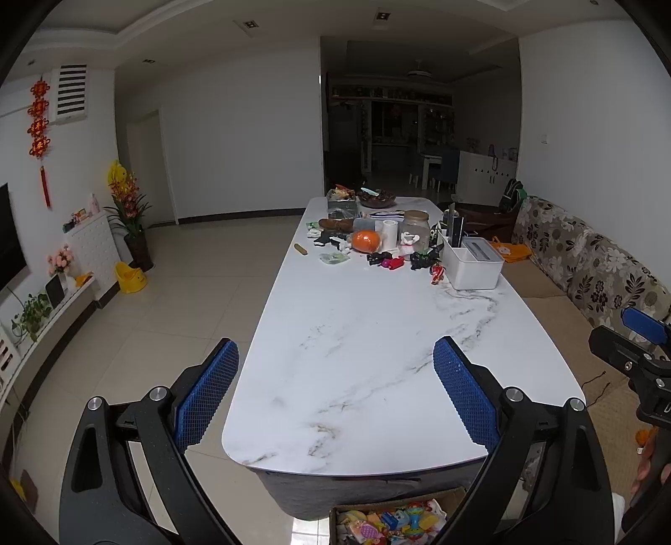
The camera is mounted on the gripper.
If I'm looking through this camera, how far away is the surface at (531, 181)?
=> approximately 5.9 feet
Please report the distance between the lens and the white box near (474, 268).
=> approximately 2.3 feet
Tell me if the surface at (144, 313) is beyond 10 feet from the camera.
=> no
